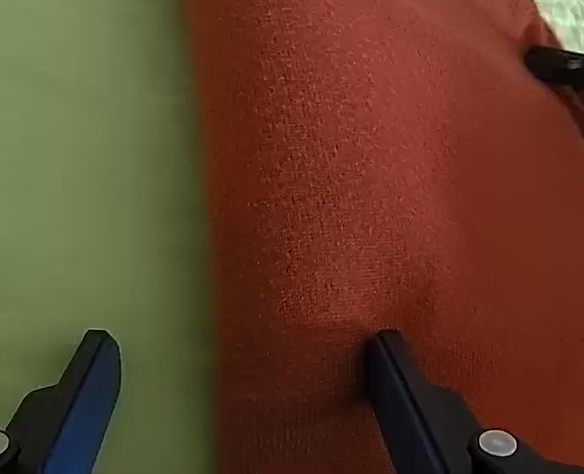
Give a pixel on a folded orange-red knit garment, and its distance along the optical axis in cm. If something is missing from the image, reply N/A.
[405, 188], 14 centimeters
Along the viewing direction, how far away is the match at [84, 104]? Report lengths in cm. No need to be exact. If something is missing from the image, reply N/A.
N/A
